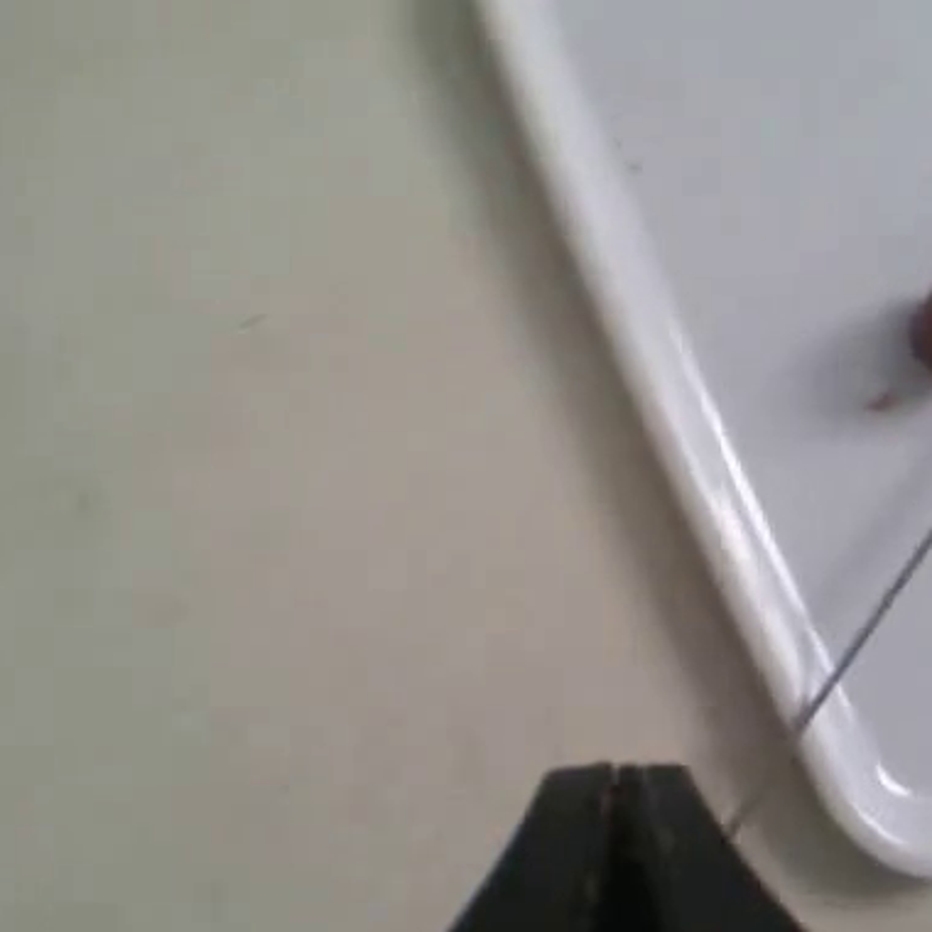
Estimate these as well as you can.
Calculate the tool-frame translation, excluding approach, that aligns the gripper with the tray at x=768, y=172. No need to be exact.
4 cm to the right and 5 cm up.
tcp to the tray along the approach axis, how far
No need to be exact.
21 cm along the approach axis.
